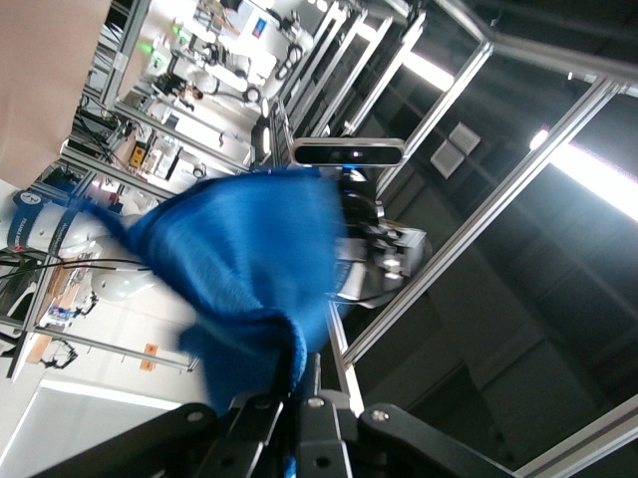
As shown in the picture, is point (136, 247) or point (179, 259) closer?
point (136, 247)

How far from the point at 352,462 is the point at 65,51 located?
1.302 m

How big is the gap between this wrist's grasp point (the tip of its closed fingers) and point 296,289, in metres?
0.060

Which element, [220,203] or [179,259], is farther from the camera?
[220,203]

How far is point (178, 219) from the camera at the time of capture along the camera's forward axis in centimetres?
19.6

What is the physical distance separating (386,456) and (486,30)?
1571 millimetres

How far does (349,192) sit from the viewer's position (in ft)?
1.124

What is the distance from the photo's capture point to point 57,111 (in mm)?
1182

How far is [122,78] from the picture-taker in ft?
6.119

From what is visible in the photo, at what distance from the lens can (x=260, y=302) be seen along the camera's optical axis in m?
0.200

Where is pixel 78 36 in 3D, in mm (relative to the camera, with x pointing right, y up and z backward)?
(-686, 583, -1077)

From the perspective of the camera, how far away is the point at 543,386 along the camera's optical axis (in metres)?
2.312

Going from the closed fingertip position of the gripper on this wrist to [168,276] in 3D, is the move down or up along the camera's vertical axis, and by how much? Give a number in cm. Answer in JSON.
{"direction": "up", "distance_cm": 4.7}

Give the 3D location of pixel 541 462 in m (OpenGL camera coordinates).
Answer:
(0.395, -0.395, -0.689)

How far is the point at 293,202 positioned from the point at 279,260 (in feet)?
0.122

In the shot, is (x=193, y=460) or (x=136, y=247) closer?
(x=193, y=460)

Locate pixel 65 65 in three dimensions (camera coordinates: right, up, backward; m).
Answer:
(-0.725, 0.503, -1.081)

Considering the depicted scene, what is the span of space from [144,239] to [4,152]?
1.062 m

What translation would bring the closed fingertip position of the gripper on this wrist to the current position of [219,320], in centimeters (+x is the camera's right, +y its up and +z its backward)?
(-3.8, 2.6, -1.8)

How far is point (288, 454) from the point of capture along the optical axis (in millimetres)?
122

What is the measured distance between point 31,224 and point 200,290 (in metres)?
0.904

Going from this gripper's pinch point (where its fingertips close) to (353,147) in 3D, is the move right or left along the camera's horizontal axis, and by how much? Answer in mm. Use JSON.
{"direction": "right", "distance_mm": 40}

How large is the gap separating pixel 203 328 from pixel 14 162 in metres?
1.171

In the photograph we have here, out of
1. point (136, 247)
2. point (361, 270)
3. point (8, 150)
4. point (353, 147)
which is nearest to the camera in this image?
point (136, 247)

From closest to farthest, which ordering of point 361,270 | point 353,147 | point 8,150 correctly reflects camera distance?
point 361,270
point 353,147
point 8,150

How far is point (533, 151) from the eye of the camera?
1.007 m

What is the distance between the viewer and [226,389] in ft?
0.612
